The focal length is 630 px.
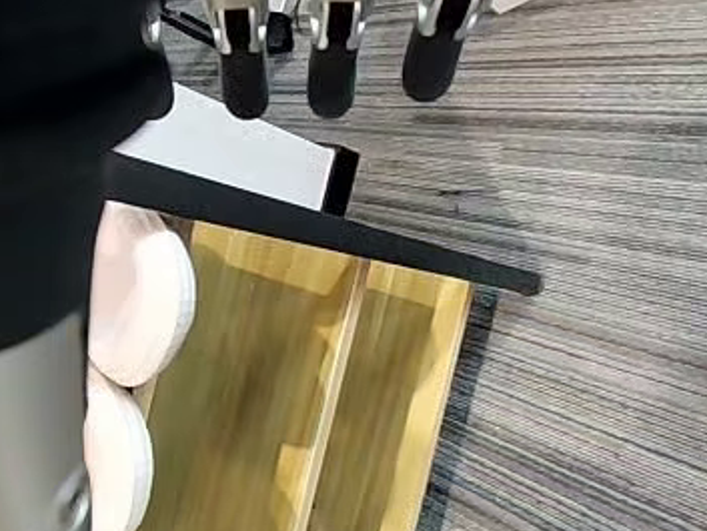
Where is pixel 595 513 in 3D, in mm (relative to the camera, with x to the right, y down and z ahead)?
(211, 222, 643)

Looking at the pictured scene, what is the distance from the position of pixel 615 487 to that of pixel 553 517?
6.4 centimetres

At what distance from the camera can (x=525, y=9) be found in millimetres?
730

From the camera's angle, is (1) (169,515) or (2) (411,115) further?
(2) (411,115)

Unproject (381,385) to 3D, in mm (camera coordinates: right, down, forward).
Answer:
(25, 116, 643)

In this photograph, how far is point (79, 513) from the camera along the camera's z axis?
0.065 meters

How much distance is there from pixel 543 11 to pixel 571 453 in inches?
17.78

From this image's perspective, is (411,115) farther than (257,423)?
Yes

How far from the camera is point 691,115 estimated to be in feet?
2.096

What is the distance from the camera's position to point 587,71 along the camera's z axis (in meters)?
0.691

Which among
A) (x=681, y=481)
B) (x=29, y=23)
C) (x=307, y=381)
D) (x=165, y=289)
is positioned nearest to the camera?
(x=29, y=23)

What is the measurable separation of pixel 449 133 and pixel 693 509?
16.65 inches

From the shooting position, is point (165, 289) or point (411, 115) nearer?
point (165, 289)

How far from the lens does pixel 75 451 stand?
61mm

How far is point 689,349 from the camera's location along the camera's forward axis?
62.1 cm

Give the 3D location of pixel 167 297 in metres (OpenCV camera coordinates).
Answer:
(-0.091, 0.016, 0.301)

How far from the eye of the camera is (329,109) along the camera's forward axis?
7.04 inches

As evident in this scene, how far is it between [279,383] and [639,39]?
481 millimetres

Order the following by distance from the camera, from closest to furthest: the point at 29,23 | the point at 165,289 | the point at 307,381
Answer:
the point at 29,23 → the point at 165,289 → the point at 307,381

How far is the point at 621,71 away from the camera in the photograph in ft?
2.212

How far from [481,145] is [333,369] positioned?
1.214 feet

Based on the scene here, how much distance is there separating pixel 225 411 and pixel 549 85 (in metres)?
0.474

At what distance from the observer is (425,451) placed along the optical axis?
0.642 m
